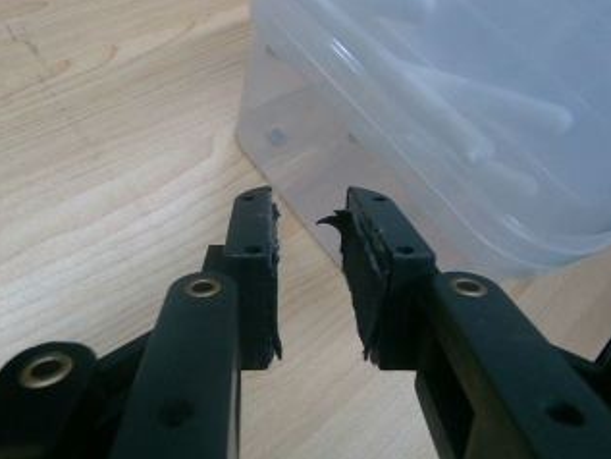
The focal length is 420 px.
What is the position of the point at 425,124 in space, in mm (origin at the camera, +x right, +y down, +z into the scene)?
(43, -38, 156)

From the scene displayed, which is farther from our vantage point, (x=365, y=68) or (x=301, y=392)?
(x=301, y=392)

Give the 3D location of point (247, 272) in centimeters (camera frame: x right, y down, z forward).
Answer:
(-1.2, 0.9, 8.2)

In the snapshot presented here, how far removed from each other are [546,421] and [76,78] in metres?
0.30

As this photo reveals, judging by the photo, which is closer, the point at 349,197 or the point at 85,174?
the point at 349,197

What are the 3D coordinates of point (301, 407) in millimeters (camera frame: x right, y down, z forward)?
(-2, 89, 209)

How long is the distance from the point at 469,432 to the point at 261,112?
7.89 inches

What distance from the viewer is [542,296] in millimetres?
283

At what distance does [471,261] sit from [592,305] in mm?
187

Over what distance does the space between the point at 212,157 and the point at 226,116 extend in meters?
0.04

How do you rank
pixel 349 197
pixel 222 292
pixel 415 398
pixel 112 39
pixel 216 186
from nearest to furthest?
pixel 222 292, pixel 349 197, pixel 415 398, pixel 216 186, pixel 112 39

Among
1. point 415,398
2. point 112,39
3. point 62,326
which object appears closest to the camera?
point 62,326

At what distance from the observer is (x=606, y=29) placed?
0.385 ft

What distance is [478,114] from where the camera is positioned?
14.7 centimetres

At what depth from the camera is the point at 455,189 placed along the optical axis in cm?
15.5

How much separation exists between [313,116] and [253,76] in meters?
0.05

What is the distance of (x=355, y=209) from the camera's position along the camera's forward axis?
0.11 metres

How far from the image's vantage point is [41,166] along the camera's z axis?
0.749 ft

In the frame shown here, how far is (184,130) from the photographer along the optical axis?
0.27 m

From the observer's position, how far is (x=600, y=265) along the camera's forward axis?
1.015ft

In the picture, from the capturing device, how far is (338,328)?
0.23 meters

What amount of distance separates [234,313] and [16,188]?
0.21 metres
